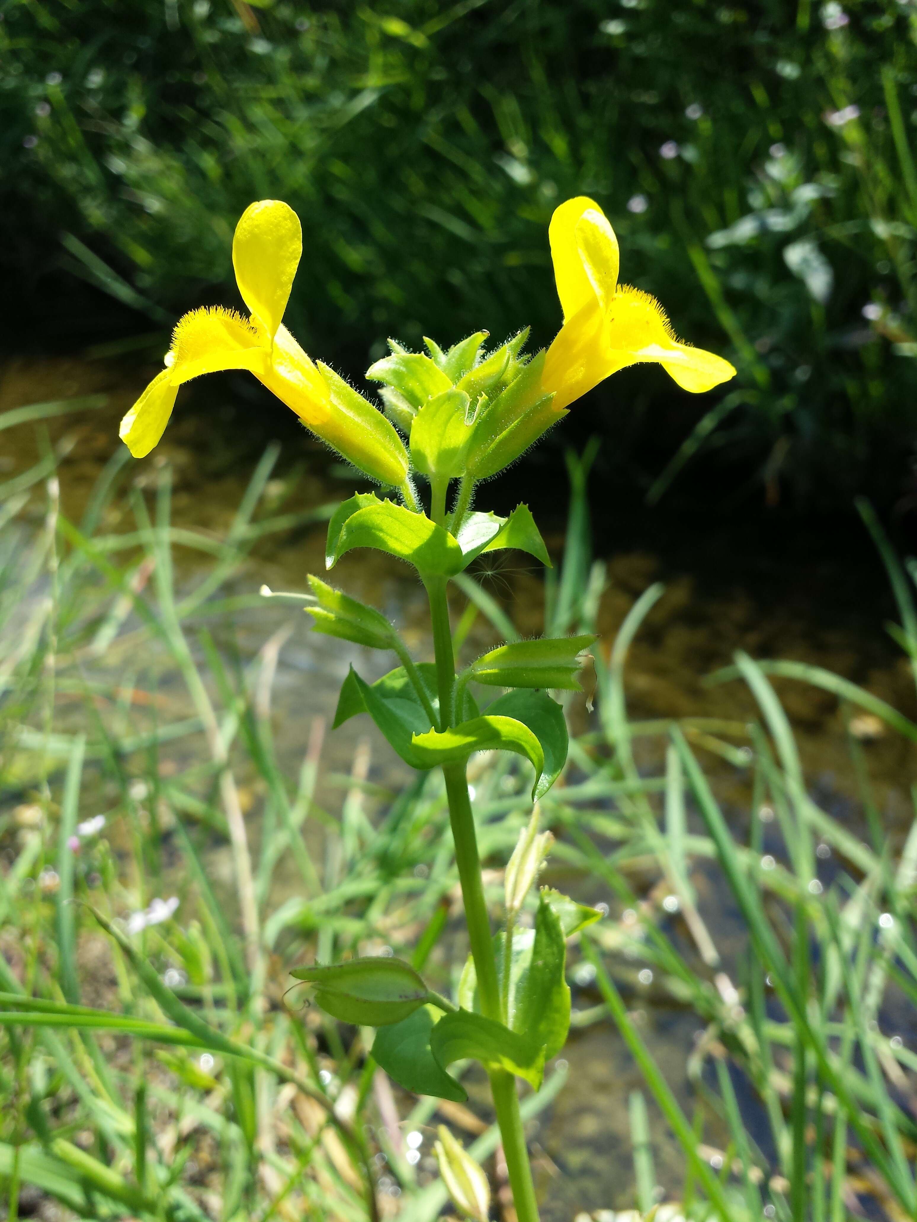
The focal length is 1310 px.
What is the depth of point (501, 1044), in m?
0.142
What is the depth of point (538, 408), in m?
0.148
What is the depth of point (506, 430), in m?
0.147
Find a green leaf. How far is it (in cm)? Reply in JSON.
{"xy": [543, 985], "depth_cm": 14.8}
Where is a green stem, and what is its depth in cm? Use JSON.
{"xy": [472, 889], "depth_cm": 14.6}
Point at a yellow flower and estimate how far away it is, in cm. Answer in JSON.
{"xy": [267, 356], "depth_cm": 14.9}
